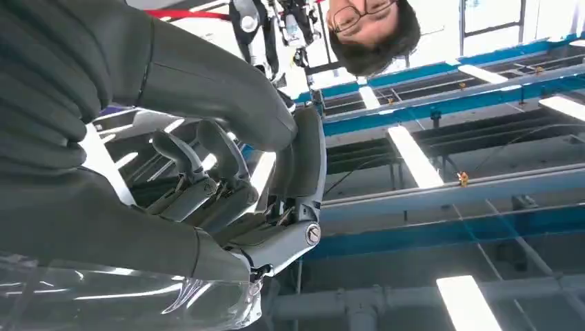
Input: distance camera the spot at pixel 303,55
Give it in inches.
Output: Approx. 184.4 in.
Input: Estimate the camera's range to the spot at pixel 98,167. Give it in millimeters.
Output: Approx. 3408 mm.
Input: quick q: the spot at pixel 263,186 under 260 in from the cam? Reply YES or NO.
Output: YES.
